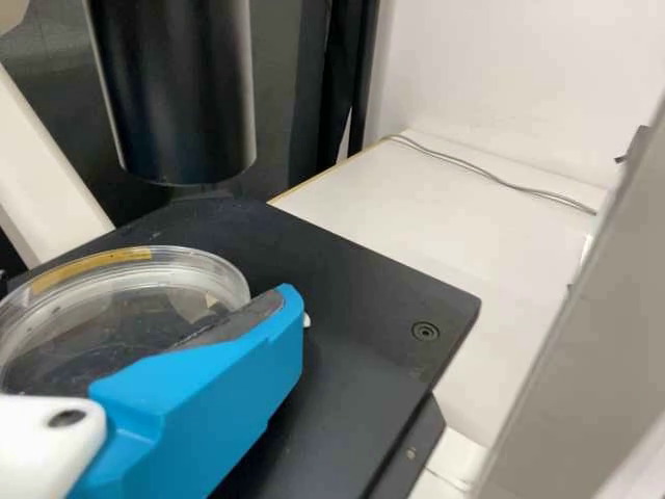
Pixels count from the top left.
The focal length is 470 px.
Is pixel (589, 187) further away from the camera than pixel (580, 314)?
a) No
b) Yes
b

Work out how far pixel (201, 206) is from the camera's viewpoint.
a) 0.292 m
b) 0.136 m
a

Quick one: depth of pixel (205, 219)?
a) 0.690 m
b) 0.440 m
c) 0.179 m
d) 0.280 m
d

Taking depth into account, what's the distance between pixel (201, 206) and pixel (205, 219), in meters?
0.016 m

